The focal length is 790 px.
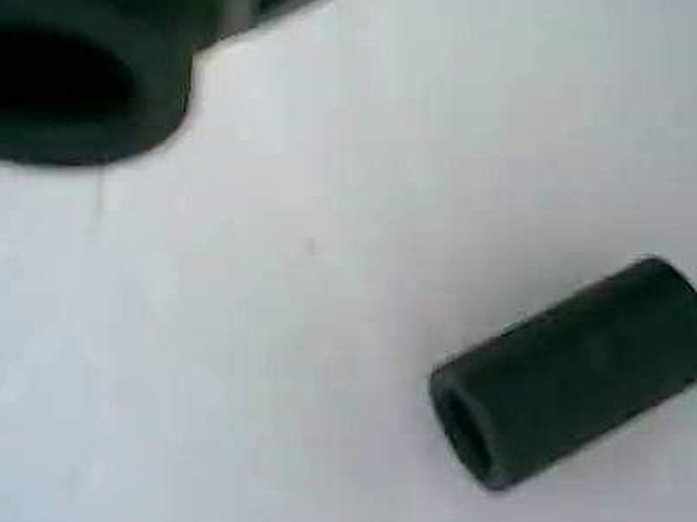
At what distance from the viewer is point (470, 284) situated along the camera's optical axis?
0.24 m

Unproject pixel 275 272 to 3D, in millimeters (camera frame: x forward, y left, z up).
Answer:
(244, 22, -3)

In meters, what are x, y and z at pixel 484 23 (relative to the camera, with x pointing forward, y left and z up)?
(0.230, -0.039, 0.069)

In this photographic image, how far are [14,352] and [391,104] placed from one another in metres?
0.14

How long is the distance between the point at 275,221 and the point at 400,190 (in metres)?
0.04

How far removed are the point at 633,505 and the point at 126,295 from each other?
166 millimetres

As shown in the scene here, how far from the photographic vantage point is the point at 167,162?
24.6 centimetres

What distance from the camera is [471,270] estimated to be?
23.6 cm

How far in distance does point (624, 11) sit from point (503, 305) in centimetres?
9.0

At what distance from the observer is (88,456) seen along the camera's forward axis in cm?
25.7

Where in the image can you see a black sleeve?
(37, 41)

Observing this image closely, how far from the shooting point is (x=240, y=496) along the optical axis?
0.825 ft

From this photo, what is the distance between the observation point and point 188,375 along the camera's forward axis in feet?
0.82

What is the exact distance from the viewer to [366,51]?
235mm

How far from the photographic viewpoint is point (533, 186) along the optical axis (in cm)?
23.2
